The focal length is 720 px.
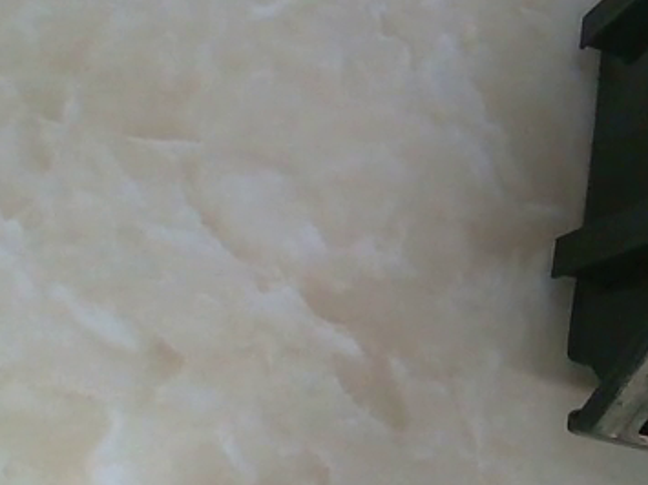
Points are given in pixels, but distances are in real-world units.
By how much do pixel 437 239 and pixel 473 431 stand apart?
0.061m

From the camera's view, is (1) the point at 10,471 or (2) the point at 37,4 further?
(2) the point at 37,4

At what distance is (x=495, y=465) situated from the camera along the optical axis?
8.85 inches

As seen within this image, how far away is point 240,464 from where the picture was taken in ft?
0.686

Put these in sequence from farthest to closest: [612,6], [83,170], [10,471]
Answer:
[612,6] → [83,170] → [10,471]

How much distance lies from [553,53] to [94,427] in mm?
205

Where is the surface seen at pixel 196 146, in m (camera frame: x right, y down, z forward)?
(-0.041, -0.031, 0.229)

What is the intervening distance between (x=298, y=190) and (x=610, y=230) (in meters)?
0.096

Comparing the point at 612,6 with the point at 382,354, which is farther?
the point at 612,6

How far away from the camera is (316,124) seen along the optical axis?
0.786ft

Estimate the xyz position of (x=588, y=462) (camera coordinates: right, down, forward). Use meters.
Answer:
(0.084, 0.070, 0.231)

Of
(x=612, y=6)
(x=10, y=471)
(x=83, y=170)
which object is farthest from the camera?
(x=612, y=6)

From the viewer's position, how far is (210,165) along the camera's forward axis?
9.00 inches

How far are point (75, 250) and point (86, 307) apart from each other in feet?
0.057

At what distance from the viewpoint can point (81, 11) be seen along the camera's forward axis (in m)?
0.231

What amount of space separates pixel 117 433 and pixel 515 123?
16.7cm

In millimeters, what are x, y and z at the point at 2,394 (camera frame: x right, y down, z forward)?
(-89, 42, 200)

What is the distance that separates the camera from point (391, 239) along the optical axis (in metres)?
0.235

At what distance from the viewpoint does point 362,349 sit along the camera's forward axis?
225mm

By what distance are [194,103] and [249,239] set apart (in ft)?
0.160

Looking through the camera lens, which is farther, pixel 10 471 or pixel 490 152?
pixel 490 152

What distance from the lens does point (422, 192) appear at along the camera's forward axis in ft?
0.793

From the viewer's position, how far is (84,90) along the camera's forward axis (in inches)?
8.88
